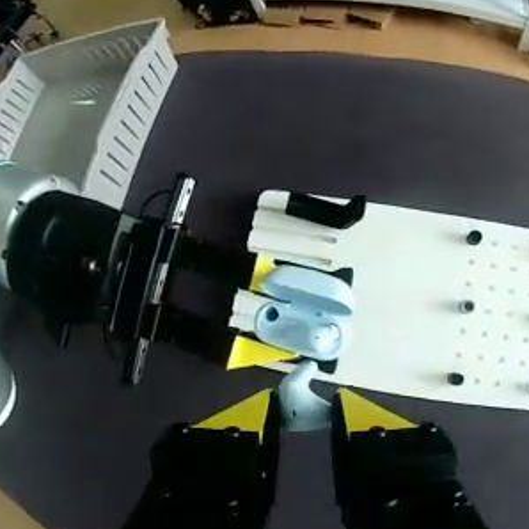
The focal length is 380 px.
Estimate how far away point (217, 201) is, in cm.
36.4
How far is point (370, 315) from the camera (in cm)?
30.9
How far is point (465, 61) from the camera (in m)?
1.198
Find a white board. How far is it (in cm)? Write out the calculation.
Location: (412, 258)
Edge pixels: (392, 392), (418, 211)
Apparent size = sqrt((418 - 392)^2 + (392 - 211)^2) = 183 px
Physical size ≈ 15.7 cm
Distance = focal length * physical size / apparent size = 380 * 15.7 / 183 = 32.6 cm
